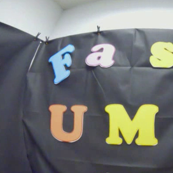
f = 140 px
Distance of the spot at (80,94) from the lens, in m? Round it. Approx. 1.05 metres.
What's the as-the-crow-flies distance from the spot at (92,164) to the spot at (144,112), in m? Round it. Approx. 0.55 metres.
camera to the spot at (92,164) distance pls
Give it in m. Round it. Approx. 0.85 metres.
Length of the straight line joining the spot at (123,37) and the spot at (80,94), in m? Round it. Approx. 0.62 metres.
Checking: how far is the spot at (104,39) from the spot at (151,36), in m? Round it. Approx. 0.38 metres.
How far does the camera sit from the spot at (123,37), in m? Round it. Approx. 1.10 metres.
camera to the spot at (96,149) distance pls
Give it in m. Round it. Approx. 0.88 metres.
